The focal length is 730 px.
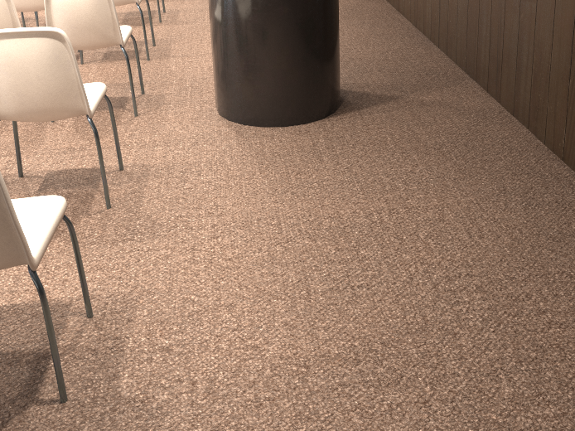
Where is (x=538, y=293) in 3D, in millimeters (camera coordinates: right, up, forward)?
(925, -283, 2768)

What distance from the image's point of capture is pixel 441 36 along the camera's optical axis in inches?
216

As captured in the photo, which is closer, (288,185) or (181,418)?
(181,418)

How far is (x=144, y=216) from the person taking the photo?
340 cm

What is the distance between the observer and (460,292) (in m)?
2.80

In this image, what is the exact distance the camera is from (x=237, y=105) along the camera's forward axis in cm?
429

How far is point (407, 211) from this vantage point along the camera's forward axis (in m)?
3.34

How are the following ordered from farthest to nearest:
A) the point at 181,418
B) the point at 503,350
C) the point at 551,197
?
the point at 551,197
the point at 503,350
the point at 181,418

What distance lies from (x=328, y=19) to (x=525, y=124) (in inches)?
50.7

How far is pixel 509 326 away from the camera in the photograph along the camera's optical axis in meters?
2.62

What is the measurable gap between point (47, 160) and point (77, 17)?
85cm

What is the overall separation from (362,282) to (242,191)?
0.93 m

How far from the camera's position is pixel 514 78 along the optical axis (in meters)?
4.19

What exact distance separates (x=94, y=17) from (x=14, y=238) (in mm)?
2359

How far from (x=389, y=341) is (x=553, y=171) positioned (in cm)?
156

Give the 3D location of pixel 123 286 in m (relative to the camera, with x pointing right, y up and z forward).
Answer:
(-0.63, -0.26, 2.93)

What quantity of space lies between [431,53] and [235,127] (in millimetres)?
1968

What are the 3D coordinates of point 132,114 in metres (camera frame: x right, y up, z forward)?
(-0.97, 0.62, 4.54)

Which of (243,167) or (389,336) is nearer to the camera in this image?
(389,336)

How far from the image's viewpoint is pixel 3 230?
211 centimetres

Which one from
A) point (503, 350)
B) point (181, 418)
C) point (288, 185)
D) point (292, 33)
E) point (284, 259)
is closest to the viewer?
point (181, 418)

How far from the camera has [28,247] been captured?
2174 mm

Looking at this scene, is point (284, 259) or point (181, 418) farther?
point (284, 259)
